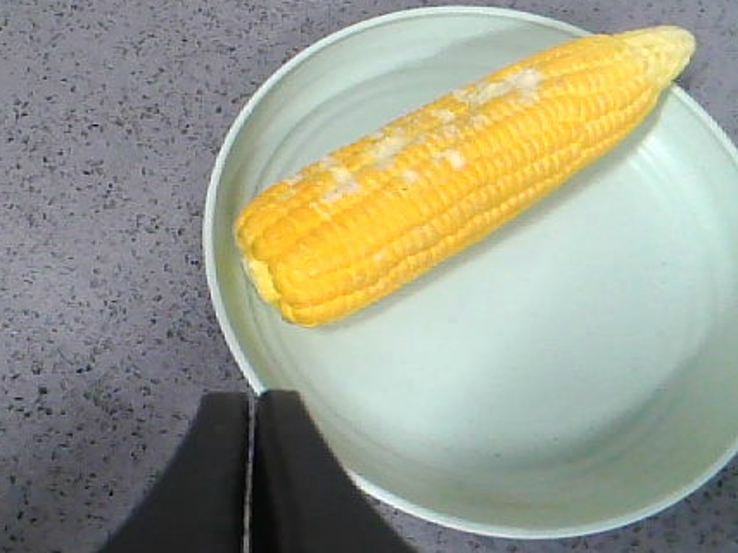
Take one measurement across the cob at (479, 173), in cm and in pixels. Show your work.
Real size ≈ 4.5 cm
Endpoints: (439, 100), (505, 219)
Size in pixels = sqrt((505 - 439)^2 + (219 - 100)^2) = 136 px
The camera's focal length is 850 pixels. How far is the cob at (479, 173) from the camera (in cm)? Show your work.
Depth = focal length * real size / size in pixels = 850 * 4.5 / 136 = 28.1 cm
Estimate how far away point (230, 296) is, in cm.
27.1
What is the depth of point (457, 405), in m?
0.280
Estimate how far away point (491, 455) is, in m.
0.271
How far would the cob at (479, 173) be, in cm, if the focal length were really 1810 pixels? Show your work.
Depth = focal length * real size / size in pixels = 1810 * 4.5 / 136 = 59.9 cm
